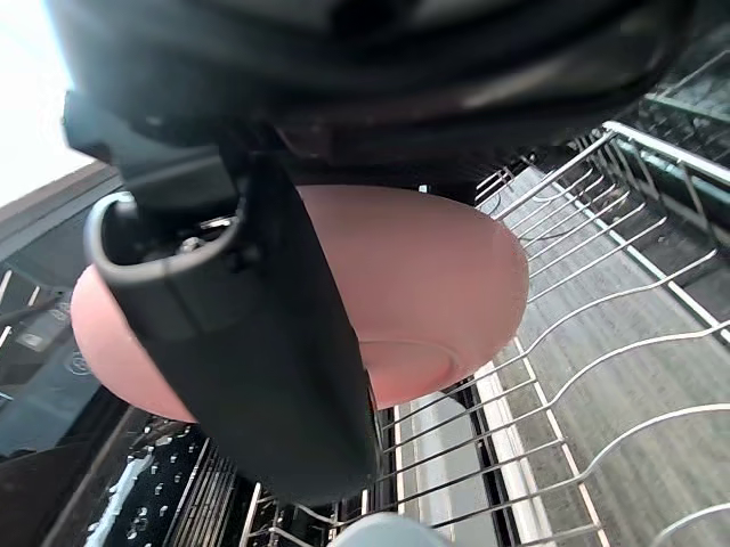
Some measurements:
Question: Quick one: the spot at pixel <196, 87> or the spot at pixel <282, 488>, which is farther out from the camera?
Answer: the spot at pixel <282, 488>

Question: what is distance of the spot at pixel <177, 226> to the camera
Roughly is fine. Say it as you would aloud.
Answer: five centimetres

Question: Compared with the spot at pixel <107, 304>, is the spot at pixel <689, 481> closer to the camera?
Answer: no

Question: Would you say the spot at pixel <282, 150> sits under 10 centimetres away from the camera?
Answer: yes

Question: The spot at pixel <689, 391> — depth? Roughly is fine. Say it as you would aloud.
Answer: fifty centimetres

